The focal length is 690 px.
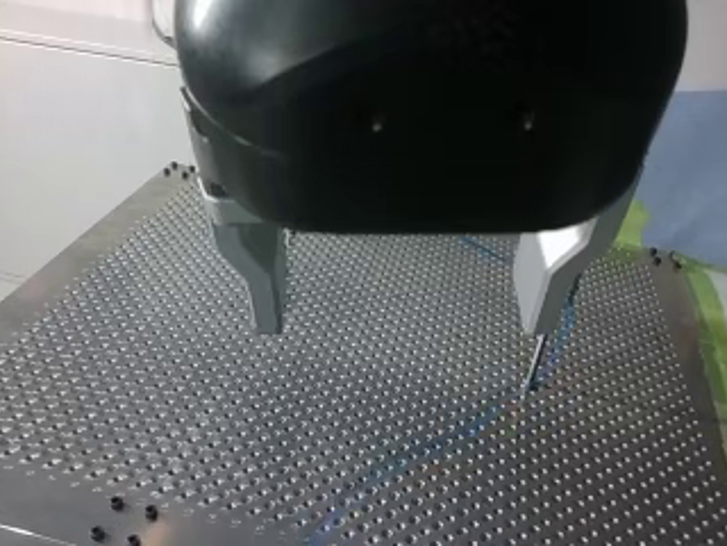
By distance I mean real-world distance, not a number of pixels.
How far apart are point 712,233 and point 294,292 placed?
79.3cm

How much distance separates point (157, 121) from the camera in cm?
164.1

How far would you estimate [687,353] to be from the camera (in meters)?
0.837

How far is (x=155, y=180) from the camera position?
1.087 m

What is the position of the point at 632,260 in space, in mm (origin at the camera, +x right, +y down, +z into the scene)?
(398, -18, 1032)

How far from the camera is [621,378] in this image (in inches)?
30.58

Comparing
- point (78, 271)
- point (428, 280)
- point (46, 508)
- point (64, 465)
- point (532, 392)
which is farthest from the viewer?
point (428, 280)

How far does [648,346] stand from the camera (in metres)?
0.841

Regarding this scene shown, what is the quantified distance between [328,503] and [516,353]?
318mm

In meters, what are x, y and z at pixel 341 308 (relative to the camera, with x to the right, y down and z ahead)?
(-0.026, 0.043, 0.837)

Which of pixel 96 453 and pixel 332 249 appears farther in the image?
pixel 332 249

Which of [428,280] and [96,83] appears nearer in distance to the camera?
[428,280]

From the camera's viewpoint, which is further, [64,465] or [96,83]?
[96,83]

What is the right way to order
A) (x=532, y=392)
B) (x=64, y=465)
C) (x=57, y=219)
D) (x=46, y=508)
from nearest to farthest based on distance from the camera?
(x=46, y=508)
(x=64, y=465)
(x=532, y=392)
(x=57, y=219)

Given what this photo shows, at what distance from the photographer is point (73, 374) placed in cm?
68.0

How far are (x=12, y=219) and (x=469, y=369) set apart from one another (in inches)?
61.97

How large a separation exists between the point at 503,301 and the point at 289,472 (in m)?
0.405

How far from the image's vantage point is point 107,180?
1.754 meters

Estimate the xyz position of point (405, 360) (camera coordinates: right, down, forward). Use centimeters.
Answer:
(4.7, 9.7, 76.2)

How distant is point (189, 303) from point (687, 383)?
0.576m

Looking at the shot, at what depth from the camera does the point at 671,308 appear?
3.038 ft

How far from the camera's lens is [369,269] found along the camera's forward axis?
3.031ft

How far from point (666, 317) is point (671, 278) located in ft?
0.378
